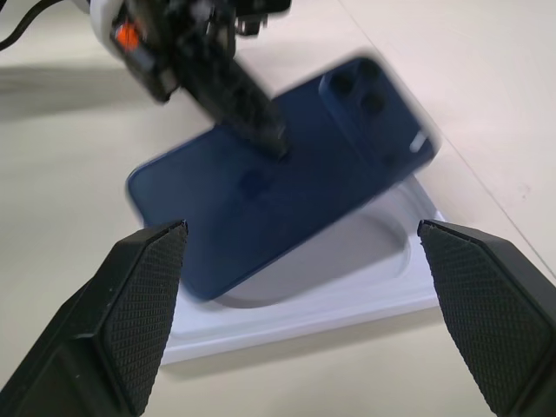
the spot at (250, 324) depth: 0.171 metres.
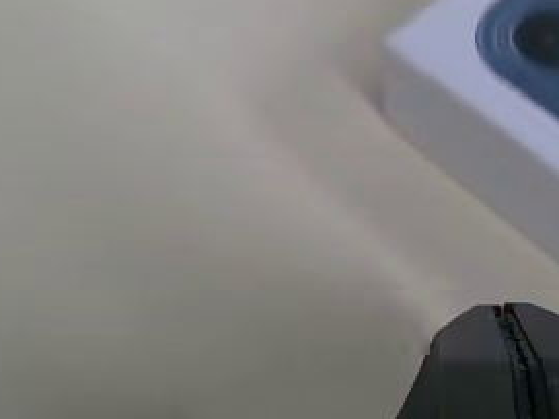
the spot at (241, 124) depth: 0.159 metres.
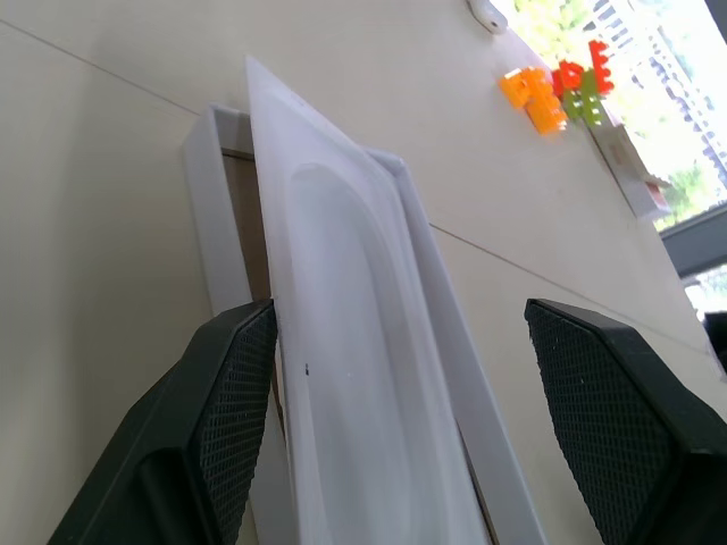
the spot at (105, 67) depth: 0.132 metres.
